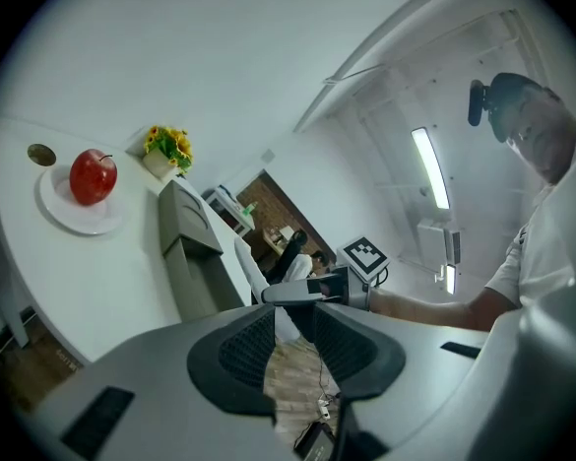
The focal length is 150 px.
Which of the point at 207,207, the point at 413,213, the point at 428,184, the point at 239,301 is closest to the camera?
the point at 239,301

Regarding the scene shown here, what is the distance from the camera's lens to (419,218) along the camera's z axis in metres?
2.383

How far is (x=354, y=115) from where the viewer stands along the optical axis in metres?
1.982

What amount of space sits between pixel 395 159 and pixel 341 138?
3.438ft

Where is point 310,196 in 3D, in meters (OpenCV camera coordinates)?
(0.395, -0.600, 2.556)

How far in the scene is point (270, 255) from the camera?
98.99 inches

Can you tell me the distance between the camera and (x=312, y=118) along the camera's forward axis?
5.742 ft

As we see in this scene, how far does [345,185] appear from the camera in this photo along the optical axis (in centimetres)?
264.4

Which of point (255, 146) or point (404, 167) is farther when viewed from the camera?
point (404, 167)

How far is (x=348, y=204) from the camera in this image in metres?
2.748

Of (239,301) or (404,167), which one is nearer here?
(239,301)

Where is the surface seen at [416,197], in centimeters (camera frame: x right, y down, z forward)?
(237.6, -62.0, 218.6)

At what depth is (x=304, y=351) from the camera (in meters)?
1.882

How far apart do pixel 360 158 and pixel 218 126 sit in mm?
2804

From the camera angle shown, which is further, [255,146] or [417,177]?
[417,177]

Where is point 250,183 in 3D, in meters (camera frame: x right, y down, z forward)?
(-0.623, -0.771, 2.374)

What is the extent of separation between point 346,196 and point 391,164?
3.368 ft

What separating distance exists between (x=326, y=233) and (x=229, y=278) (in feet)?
8.712

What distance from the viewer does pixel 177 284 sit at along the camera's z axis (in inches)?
8.01

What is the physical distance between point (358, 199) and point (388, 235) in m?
1.348

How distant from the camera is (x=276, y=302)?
0.561 feet

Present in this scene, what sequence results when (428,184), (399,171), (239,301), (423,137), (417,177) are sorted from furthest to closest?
(399,171) → (417,177) → (428,184) → (423,137) → (239,301)

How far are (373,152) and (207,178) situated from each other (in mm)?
2667
